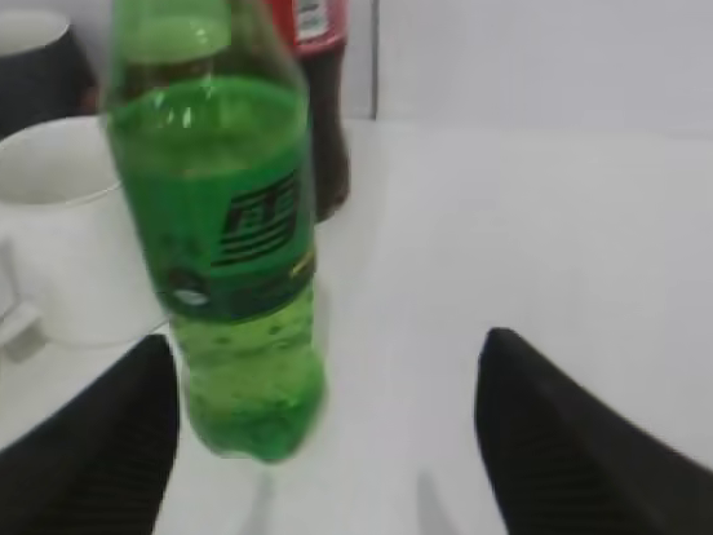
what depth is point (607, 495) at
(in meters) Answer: 0.072 m or so.
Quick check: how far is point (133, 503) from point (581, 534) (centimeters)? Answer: About 6.4 cm apart.
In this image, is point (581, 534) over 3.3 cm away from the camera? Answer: Yes
